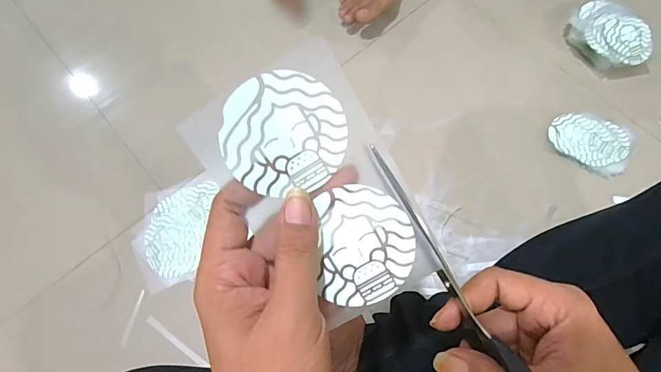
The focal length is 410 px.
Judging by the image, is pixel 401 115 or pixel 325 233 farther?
pixel 401 115

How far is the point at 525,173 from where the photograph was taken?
0.59m

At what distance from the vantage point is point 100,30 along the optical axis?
28.44 inches

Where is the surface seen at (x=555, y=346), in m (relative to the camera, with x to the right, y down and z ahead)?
(0.132, 0.094, 0.237)

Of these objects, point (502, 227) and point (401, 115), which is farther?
point (401, 115)

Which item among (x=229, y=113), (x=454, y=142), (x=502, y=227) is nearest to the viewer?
(x=229, y=113)

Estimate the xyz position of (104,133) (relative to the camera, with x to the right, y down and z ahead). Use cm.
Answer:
(-33.9, -7.9, 60.8)

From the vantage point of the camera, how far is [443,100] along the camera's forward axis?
0.64 metres

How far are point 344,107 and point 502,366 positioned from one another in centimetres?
16.6

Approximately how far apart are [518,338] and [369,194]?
0.471 ft

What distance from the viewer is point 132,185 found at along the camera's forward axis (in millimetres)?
591

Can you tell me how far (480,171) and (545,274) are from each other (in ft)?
0.75

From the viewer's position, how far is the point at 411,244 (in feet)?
0.73

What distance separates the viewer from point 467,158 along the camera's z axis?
602mm

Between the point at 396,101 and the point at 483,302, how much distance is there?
0.44 metres

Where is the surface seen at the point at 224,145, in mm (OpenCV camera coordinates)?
(-57, -21, 215)

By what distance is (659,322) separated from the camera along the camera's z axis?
327 millimetres

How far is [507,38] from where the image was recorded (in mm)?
657

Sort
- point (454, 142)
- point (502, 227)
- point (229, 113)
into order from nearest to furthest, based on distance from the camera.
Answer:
point (229, 113), point (502, 227), point (454, 142)

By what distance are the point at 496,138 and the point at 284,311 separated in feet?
1.68

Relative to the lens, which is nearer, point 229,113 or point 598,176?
point 229,113

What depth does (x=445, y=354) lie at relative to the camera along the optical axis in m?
0.23

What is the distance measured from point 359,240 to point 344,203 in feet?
0.07
